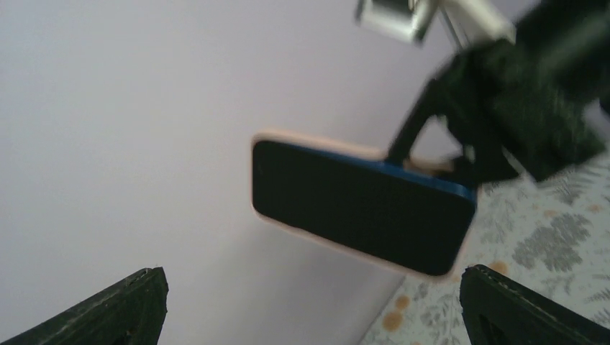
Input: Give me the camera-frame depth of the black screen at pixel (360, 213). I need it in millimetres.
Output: 199 millimeters
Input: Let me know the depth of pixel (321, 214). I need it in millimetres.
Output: 211 millimeters
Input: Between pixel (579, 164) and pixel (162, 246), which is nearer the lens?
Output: pixel (579, 164)
